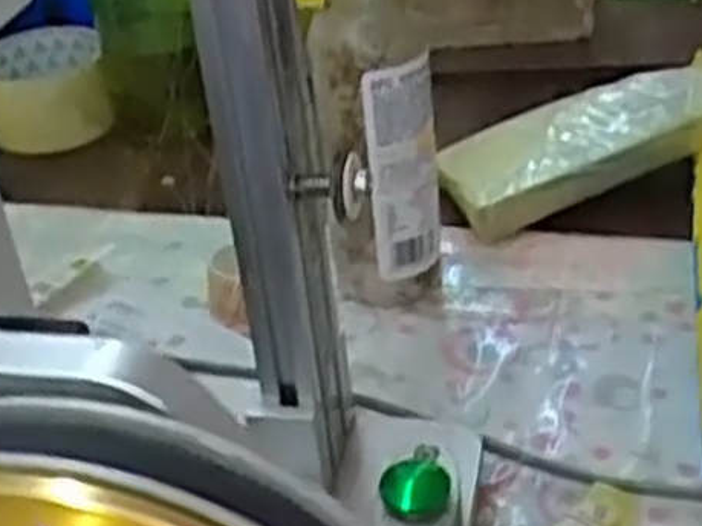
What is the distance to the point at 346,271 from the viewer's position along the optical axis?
542 millimetres

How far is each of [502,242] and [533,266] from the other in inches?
1.08

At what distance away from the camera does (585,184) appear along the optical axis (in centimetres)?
58.5

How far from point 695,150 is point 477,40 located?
20.4 centimetres

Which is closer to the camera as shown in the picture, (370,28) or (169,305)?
(370,28)

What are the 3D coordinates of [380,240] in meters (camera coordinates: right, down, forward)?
(0.013, -0.010, 0.529)

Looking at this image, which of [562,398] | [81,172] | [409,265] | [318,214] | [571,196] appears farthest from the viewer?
[81,172]

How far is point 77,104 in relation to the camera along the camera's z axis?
0.709 meters

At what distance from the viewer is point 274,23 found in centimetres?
33.5

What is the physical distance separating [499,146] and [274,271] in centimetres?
26.1

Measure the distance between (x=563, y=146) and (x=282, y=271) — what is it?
10.48 inches

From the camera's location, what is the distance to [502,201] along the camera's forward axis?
0.576m

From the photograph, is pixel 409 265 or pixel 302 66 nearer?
pixel 302 66

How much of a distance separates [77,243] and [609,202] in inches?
11.17

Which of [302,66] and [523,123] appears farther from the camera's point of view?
[523,123]

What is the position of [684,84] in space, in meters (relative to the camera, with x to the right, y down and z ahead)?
(0.175, -0.093, 0.605)

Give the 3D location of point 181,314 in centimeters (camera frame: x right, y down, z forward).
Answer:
(-7.9, 2.4, 54.5)

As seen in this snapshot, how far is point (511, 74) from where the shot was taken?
744 millimetres

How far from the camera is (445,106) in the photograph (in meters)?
0.750

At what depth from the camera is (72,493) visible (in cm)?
17.1

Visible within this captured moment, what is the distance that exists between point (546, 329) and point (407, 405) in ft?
0.286

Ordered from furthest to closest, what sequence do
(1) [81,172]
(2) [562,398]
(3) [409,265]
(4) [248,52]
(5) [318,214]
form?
(1) [81,172]
(3) [409,265]
(2) [562,398]
(5) [318,214]
(4) [248,52]

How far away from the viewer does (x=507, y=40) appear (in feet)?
2.490
